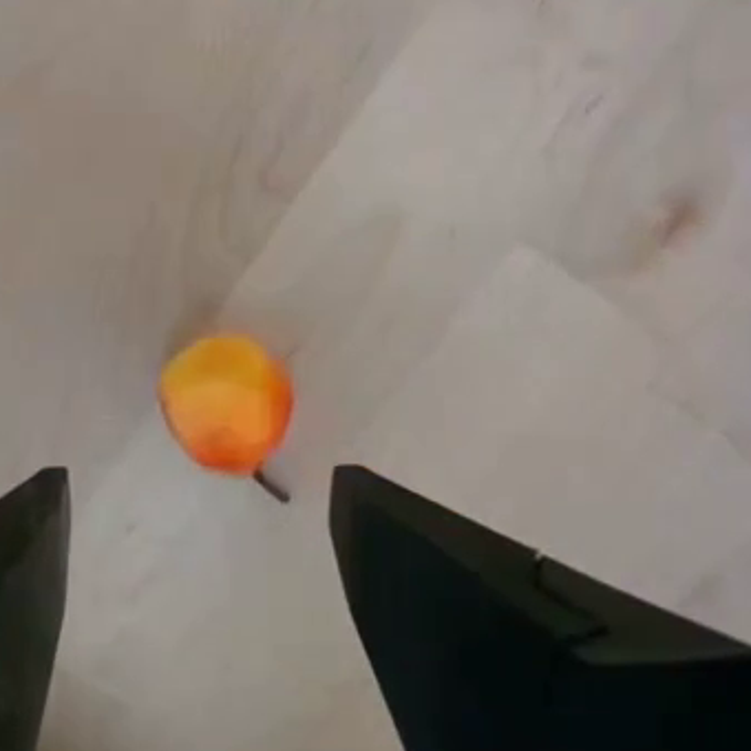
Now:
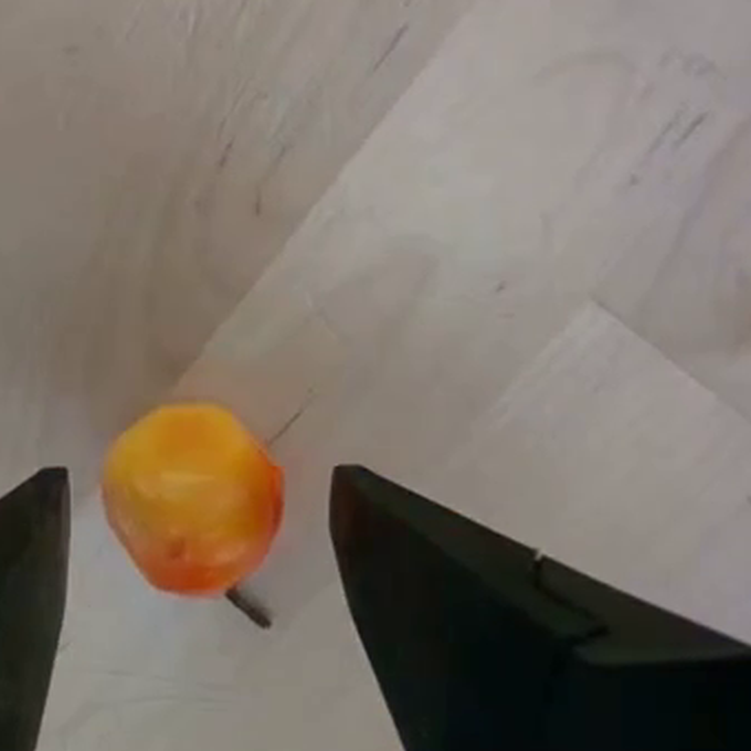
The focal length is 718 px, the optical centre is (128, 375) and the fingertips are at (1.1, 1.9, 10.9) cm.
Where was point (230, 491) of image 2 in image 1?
[254, 397]
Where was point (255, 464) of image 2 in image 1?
[272, 379]
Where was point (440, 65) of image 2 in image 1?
[399, 70]
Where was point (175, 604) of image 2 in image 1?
[215, 486]
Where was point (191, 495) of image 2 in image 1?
[225, 401]
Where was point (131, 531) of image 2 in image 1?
[183, 426]
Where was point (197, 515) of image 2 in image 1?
[230, 414]
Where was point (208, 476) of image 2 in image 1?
[238, 387]
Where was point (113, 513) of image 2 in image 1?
[169, 416]
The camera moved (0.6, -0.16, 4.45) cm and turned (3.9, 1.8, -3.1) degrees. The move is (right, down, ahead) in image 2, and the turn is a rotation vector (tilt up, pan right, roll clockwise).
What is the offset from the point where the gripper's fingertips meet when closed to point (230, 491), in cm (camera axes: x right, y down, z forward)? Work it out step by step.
Match in image 1: (254, 397)
Lens distortion: small
Corrected for the turn = (254, 397) rotated by (-3.9, -1.8, 3.1) degrees = (229, 452)
Disparity in y = 452 - 491 = -39 px
Pixels from centre = 452 - 375 = 77 px
Depth = (focal length * move down - pixels from centre * move ahead) / disparity = (718 * (-0.16) - 77 * 4.45) / (-39) = (-114.88 - 342.65) / (-39) = -457.53 / (-39) = 11.7 cm
Right of the camera = (x - centre x) * depth / focal length = (230 - 128) * 11.7 / 718 = 1.7 cm
Down from the camera = (y - centre y) * depth / focal length = (491 - 375) * 11.7 / 718 = 1.9 cm
Offset = (right, down, depth) - fingertips = (1.7, 1.9, 11.7) - (1.1, 1.9, 10.9) = (0.6, 0.0, 0.8) cm
Between the fingers? maybe
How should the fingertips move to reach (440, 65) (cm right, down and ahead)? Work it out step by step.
Match in image 1: (399, 70)
Lens distortion: small
Corrected for the turn = (399, 70) rotated by (-3.9, -1.8, 3.1) degrees = (381, 143)
Disparity in y = 143 - 65 = 78 px
Pixels from centre = 143 - 375 = -232 px
Depth = (focal length * move down - pixels from centre * move ahead) / disparity = (718 * (-0.16) - (-232) * 4.45) / 78 = (-114.88 - (-1032.4)) / 78 = 917.52 / 78 = 11.8 cm
Right of the camera = (x - centre x) * depth / focal length = (440 - 128) * 11.8 / 718 = 5.1 cm
Down from the camera = (y - centre y) * depth / focal length = (65 - 375) * 11.8 / 718 = -5.1 cm
Offset = (right, down, depth) - fingertips = (5.1, -5.1, 11.8) - (1.1, 1.9, 10.9) = (4.0, -7.0, 0.9) cm
Between the fingers? no
